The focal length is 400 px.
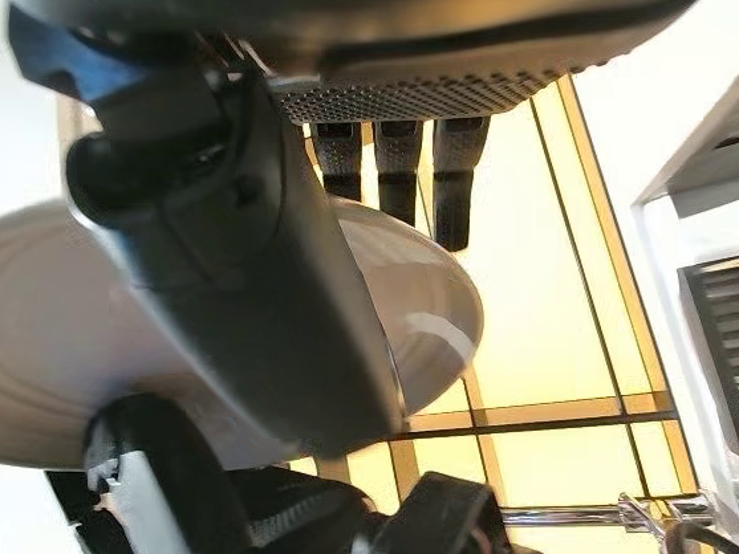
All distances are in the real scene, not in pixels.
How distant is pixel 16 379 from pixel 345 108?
0.154 metres

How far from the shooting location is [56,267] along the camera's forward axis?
11.7cm

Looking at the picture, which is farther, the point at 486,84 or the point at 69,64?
the point at 486,84

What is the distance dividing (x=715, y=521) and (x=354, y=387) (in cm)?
64.7

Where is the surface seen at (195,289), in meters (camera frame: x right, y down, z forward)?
(-0.027, 0.002, 0.061)

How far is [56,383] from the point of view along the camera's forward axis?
0.150 metres

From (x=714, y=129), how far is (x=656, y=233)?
0.269 m

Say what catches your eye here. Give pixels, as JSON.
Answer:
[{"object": "plate", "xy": [445, 308]}]

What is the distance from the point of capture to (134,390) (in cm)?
16.8

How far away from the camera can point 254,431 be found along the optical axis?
188 mm

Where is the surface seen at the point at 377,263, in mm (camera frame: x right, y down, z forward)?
(3, -5, 135)

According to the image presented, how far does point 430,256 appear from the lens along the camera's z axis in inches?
5.66

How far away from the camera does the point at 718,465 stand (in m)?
0.480

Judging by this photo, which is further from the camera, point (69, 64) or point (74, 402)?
point (74, 402)

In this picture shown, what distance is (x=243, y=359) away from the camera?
0.073 metres

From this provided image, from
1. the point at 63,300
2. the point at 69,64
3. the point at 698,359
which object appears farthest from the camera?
the point at 698,359

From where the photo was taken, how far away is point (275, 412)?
8.5cm

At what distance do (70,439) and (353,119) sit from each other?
0.180 meters
